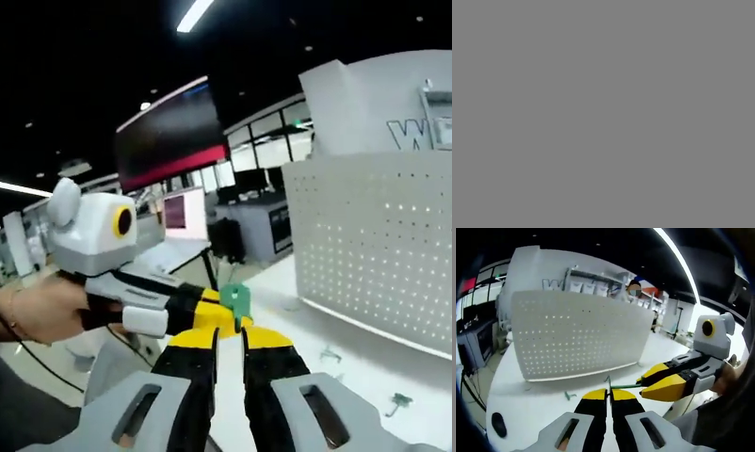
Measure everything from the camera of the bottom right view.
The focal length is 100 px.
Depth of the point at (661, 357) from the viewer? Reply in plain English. Looking through the camera, the point at (661, 357) is about 816 millimetres away.
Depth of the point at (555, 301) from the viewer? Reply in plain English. Looking through the camera, the point at (555, 301) is about 273 millimetres away.
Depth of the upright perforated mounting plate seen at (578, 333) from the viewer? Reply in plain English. Looking through the camera, the upright perforated mounting plate seen at (578, 333) is about 366 millimetres away.
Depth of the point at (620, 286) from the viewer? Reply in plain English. Looking through the camera, the point at (620, 286) is about 2772 millimetres away.
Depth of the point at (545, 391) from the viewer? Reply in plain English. Looking through the camera, the point at (545, 391) is about 312 millimetres away.
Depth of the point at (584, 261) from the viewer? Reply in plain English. Looking through the camera, the point at (584, 261) is about 2075 millimetres away.
